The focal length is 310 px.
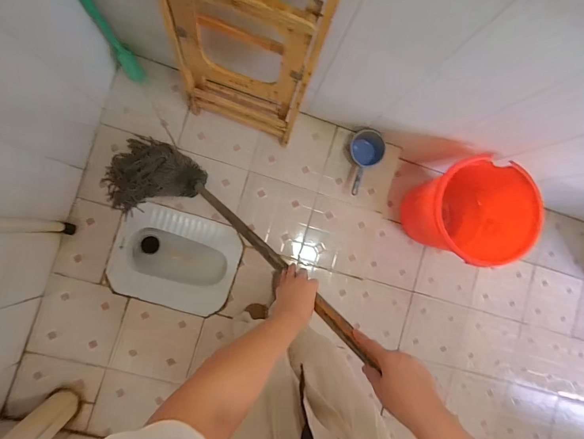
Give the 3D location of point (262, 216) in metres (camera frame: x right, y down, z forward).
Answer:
(-0.125, -0.014, 1.279)

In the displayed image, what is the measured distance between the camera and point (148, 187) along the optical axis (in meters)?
1.171

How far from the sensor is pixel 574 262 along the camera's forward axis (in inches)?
60.54

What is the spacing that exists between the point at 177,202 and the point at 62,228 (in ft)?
1.364

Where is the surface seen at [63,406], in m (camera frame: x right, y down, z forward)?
(-0.753, 0.615, 1.003)

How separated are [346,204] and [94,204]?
0.997 meters

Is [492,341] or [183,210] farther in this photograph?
[492,341]

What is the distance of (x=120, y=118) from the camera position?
3.850ft

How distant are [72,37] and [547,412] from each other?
8.436 ft

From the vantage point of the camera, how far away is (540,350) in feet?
5.006

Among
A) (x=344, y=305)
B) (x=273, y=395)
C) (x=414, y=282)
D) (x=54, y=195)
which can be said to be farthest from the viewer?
(x=414, y=282)

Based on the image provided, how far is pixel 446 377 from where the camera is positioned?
145.9cm

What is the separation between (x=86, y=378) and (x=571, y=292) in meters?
2.248

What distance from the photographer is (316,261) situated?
131.3 centimetres

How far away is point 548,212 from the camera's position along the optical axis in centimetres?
152.3

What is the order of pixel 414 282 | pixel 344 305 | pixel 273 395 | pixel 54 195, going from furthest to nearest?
pixel 414 282 → pixel 344 305 → pixel 54 195 → pixel 273 395

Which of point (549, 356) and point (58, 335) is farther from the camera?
point (549, 356)

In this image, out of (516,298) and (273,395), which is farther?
(516,298)

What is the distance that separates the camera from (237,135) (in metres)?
1.235

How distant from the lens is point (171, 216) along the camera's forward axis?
3.976 feet

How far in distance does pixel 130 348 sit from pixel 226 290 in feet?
1.383

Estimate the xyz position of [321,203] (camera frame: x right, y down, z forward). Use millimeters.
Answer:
(127, -67, 1299)

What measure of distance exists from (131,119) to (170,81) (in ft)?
0.704
